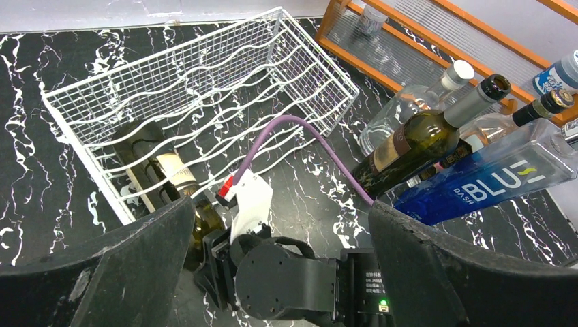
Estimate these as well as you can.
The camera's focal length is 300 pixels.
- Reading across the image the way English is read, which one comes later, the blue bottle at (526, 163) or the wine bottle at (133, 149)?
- the blue bottle
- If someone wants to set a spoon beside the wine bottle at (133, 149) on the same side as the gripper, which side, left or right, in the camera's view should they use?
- right
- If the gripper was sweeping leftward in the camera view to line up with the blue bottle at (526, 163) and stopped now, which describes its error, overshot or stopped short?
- overshot
